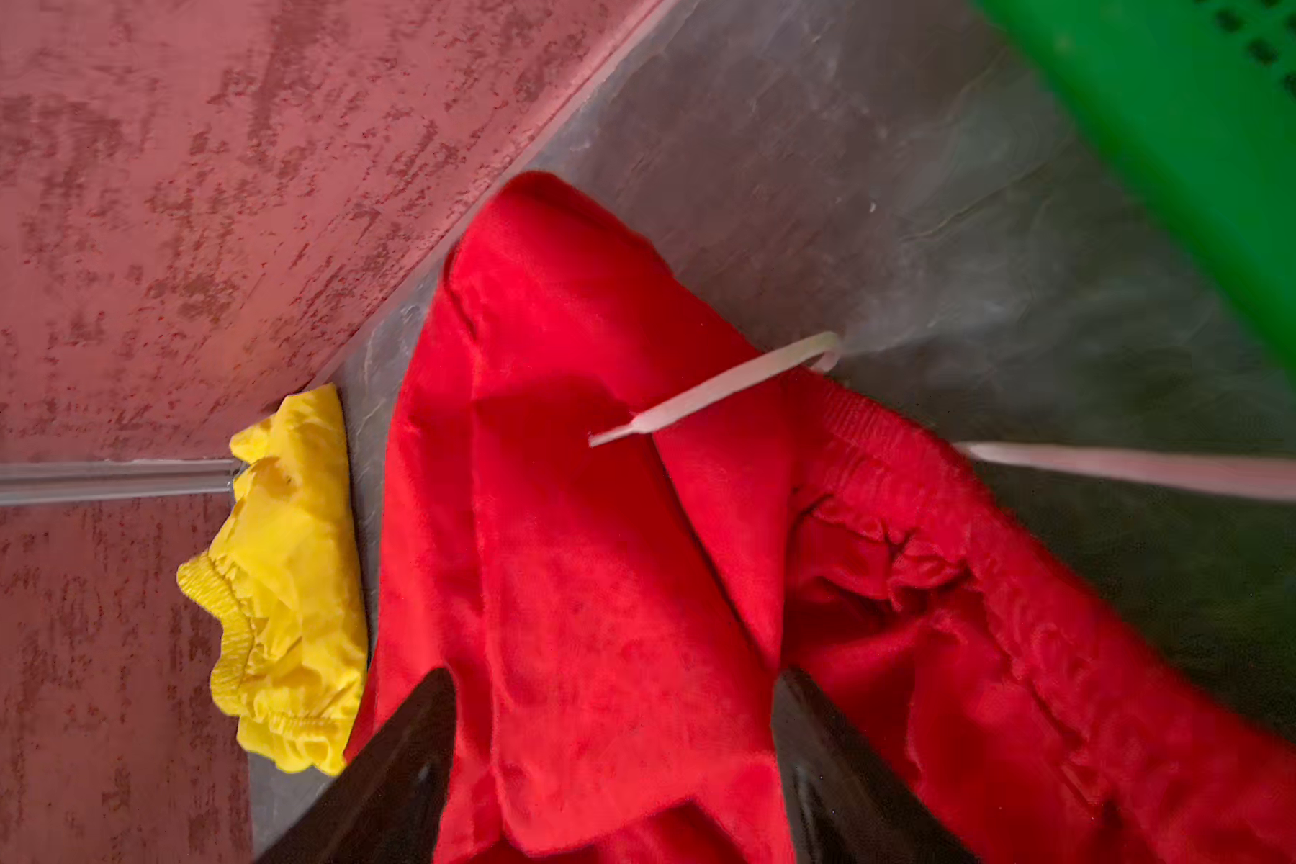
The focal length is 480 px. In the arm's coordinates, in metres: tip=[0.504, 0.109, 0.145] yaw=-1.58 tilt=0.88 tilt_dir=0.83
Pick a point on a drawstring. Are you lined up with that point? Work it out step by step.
Drawstring: at (717, 393)
Where the gripper would land if lowered vertically: (744, 618)
Gap right in the picture ≈ -0.001 m
Gap up in the picture ≈ 0.060 m
Picture right, in the arm's axes = (cos(yaw), sin(yaw)) = (cos(-1.58), sin(-1.58)) = (-0.009, -1.000)
Picture up, in the arm's axes = (-sin(yaw), cos(yaw)) = (1.000, -0.009)
Move = gap right × picture right + gap up × picture up = -0.001 × (-0.009, -1.000) + 0.060 × (1.000, -0.009) = (0.060, 0.000) m
New position = tip + move = (0.504, 0.109) + (0.060, 0.000) = (0.564, 0.109) m
Length of the move = √(0.060² + 0.000²) = 0.060 m
Lined up (within 0.02 m)? 0.060 ≥ 0.02, so no
